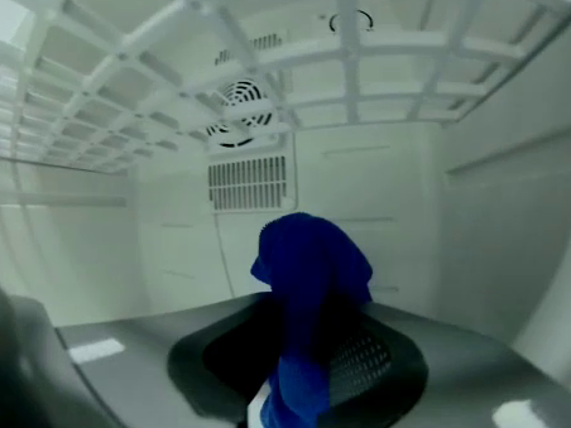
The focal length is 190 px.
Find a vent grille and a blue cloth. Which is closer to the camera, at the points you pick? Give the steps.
Vent grille: at (253, 183), depth ≈ 18.0 cm
Blue cloth: at (308, 263), depth ≈ 8.9 cm
Comparison: 8.9 < 18.0
Closer: blue cloth
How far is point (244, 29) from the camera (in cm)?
18.3
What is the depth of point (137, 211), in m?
0.213
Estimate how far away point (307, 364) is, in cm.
8.8
